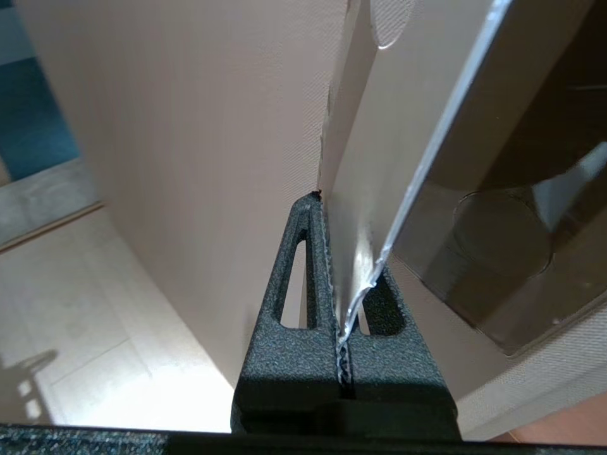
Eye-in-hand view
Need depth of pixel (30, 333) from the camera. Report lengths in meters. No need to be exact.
Roughly 0.99 m.

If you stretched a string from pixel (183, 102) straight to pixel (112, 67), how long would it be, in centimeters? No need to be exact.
I get 17 cm.

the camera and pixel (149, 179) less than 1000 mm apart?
yes

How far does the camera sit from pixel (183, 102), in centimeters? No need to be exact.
Roughly 34 cm.

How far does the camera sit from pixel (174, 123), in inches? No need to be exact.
Around 15 in.

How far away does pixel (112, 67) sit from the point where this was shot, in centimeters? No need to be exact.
That's 45 cm.

